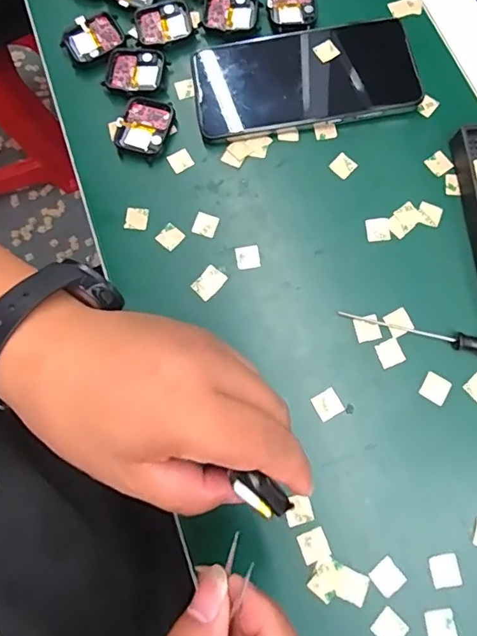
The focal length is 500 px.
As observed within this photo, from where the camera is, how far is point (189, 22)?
36.1 centimetres

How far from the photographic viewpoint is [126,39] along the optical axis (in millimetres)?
358

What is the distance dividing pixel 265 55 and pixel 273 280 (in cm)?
17.2

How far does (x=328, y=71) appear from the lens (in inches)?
13.33

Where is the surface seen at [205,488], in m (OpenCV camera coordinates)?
(-0.015, 0.077, 0.253)

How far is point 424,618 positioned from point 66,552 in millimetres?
199

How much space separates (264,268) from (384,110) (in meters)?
0.144

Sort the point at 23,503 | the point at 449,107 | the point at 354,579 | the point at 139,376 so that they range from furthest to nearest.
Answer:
the point at 449,107
the point at 354,579
the point at 23,503
the point at 139,376

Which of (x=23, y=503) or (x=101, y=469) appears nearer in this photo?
(x=101, y=469)

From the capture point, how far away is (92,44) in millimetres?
363

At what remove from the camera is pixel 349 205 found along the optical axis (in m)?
0.337

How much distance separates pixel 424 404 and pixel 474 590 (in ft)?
0.328

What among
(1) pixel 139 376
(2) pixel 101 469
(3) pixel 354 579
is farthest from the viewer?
(3) pixel 354 579

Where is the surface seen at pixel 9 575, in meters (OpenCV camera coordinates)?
(-0.106, 0.116, 0.263)

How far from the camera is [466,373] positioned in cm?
31.7

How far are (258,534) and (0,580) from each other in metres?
0.134

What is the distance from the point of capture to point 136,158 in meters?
0.352

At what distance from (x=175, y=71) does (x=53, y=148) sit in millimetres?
709

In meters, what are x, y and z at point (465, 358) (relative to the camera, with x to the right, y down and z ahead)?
(0.145, 0.023, 0.318)

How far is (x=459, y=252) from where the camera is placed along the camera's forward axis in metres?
0.327

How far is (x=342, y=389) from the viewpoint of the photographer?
32.4 cm

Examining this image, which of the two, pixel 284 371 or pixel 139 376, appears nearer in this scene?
pixel 139 376

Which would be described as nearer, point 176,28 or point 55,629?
point 55,629
